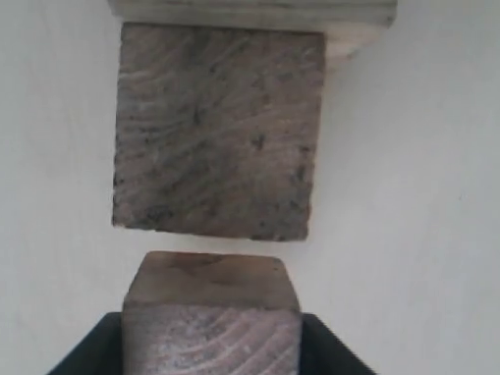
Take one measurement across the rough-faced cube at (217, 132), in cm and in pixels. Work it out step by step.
Actual span ≈ 4.7 cm
Edges: (117, 126), (316, 138)
Apparent span = √((316 − 117)² + (138 − 126)²) = 199 px
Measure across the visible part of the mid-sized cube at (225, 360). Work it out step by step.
Actual span ≈ 3.5 cm
Edges: (124, 356), (297, 363)
Apparent span = √((297 − 124)² + (363 − 356)²) = 173 px
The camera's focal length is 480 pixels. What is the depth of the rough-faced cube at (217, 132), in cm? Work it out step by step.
Depth = focal length × actual span / apparent span = 480 × 4.7 / 199 = 11.3 cm
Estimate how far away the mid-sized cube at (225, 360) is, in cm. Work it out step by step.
Depth = focal length × actual span / apparent span = 480 × 3.5 / 173 = 9.7 cm
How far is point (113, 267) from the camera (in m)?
0.174
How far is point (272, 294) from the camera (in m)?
0.104
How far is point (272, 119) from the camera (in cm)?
11.3
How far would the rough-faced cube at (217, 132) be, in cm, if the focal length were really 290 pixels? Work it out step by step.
Depth = focal length × actual span / apparent span = 290 × 4.7 / 199 = 6.8 cm
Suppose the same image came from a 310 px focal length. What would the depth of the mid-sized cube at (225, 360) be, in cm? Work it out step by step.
Depth = focal length × actual span / apparent span = 310 × 3.5 / 173 = 6.3 cm
